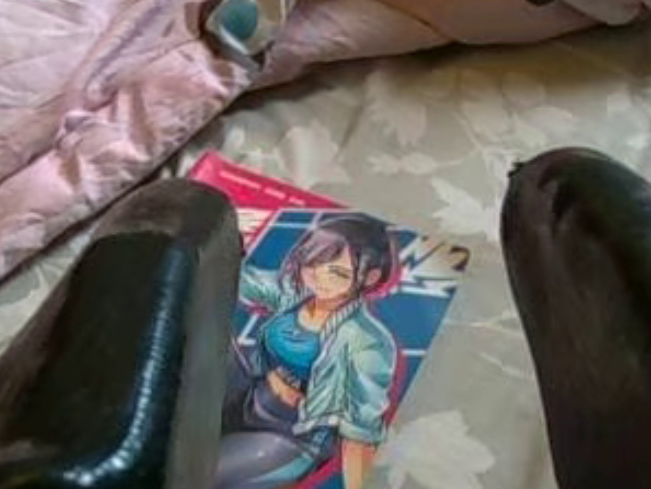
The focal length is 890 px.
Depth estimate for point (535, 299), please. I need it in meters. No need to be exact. about 0.09 m
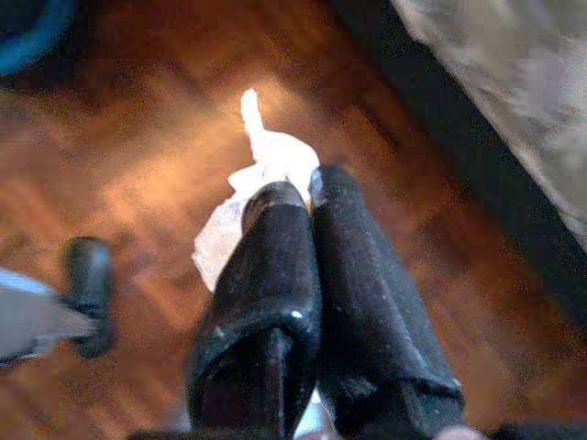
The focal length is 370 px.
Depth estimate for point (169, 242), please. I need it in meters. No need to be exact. about 0.65 m
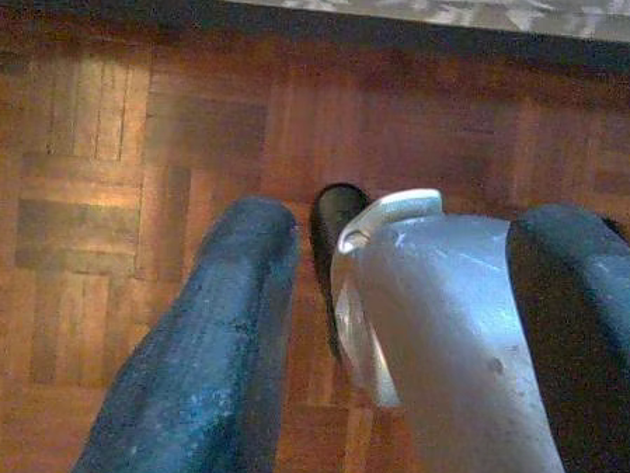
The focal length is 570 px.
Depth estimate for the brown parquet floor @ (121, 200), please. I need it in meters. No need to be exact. about 0.67 m
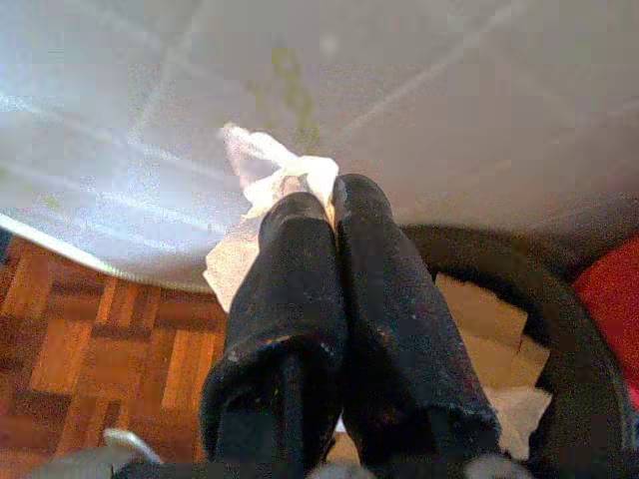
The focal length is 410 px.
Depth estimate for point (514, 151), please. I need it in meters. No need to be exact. about 0.26 m
